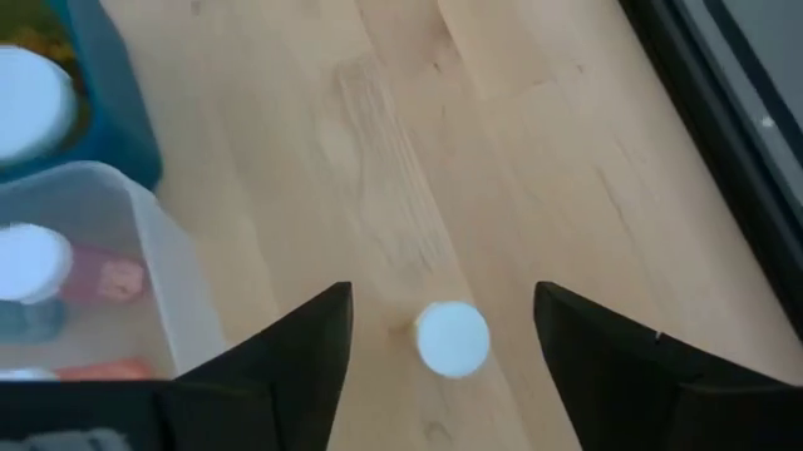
**Question:** Which side of the image has the small bottle located at 38,94 in it, left or right?
**Answer:** left

**Question:** From the camera's perspective, if the gripper moves sideways to knock the small bottle located at 38,94 aside, is the gripper side closest to the small bottle located at 38,94 its left or right?
**Answer:** left

